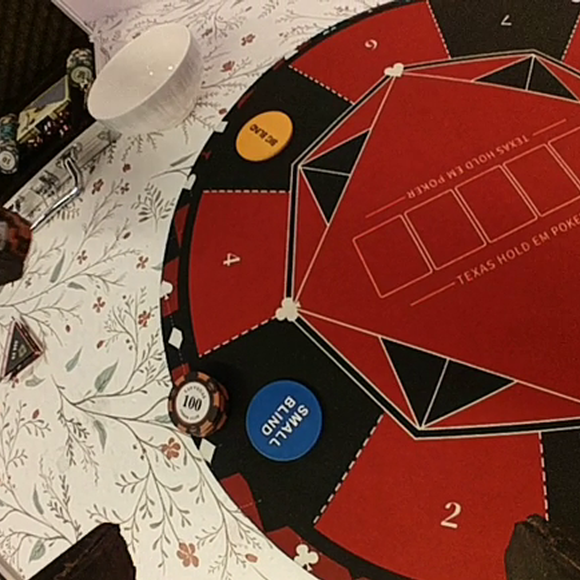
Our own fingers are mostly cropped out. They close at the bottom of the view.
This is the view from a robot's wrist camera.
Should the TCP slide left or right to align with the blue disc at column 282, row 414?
Left.
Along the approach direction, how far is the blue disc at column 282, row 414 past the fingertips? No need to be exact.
Approx. 15 cm.
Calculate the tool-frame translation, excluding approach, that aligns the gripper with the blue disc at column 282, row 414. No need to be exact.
Left by 2 cm; down by 8 cm.
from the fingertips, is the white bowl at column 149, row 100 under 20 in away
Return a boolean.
True
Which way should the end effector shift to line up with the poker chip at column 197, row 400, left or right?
Left.
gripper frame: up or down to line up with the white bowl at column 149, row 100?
Up.
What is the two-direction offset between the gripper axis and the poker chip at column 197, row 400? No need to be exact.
Left by 7 cm; down by 8 cm.
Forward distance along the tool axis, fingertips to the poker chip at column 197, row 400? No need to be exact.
Approx. 17 cm.
